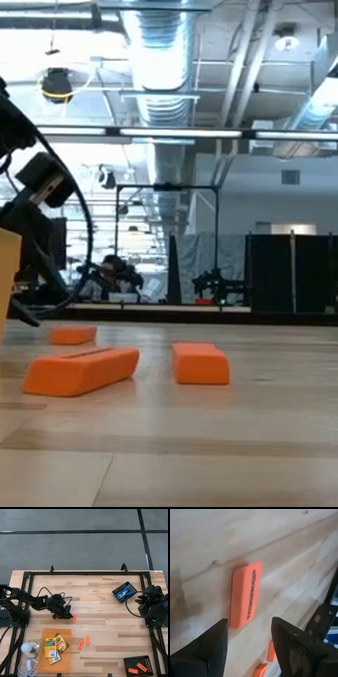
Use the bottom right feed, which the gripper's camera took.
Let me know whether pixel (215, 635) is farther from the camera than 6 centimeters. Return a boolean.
True
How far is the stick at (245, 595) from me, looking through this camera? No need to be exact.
12 centimeters.
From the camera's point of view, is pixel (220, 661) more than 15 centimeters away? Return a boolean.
False
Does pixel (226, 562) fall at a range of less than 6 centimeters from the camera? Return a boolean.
False
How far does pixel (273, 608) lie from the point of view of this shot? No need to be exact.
20 centimeters.
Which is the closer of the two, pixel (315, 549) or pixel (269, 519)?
Pixel (269, 519).
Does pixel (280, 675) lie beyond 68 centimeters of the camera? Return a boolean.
False
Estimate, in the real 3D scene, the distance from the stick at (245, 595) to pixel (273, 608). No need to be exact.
9 centimeters.
